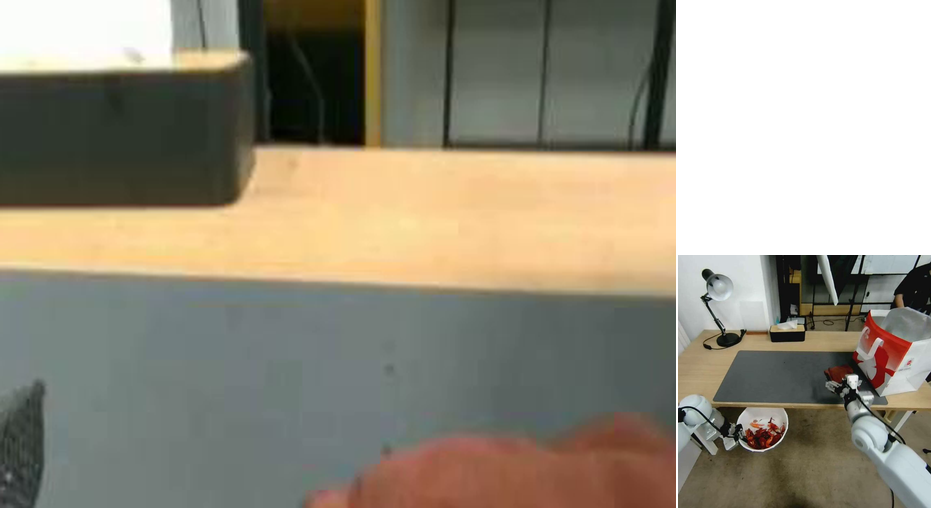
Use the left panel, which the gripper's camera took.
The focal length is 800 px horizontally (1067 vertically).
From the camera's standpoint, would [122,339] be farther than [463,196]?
No

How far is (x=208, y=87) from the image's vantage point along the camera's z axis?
0.580 m

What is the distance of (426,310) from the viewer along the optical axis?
18.08 inches

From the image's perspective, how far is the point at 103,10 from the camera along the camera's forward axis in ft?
1.984

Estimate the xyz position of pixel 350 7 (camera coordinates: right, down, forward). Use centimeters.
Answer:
(3.0, -46.7, 210.9)

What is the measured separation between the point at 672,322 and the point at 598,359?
0.183ft

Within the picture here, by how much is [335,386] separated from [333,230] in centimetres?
17.9

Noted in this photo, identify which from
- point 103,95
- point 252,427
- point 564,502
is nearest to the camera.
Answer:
point 564,502

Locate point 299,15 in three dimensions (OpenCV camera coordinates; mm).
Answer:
(-100, -457, 2129)

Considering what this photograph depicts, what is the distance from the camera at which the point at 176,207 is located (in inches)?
23.92

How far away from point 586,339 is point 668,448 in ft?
0.445

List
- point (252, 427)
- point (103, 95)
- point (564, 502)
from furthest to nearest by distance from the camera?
point (103, 95), point (252, 427), point (564, 502)

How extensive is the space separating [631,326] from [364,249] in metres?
0.178

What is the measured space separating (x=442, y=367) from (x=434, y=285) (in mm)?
87

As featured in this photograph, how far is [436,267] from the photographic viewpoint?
0.514 metres

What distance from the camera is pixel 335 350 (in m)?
0.429

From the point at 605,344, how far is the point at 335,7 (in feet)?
5.801

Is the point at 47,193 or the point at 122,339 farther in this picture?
the point at 47,193

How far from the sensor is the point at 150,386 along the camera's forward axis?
40.5 centimetres

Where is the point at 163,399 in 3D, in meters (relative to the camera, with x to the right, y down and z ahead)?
(-0.088, 0.055, 0.394)

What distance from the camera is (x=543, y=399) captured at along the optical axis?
0.384 metres

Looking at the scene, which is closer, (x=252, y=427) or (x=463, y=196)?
(x=252, y=427)

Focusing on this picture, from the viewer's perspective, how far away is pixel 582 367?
0.406 m
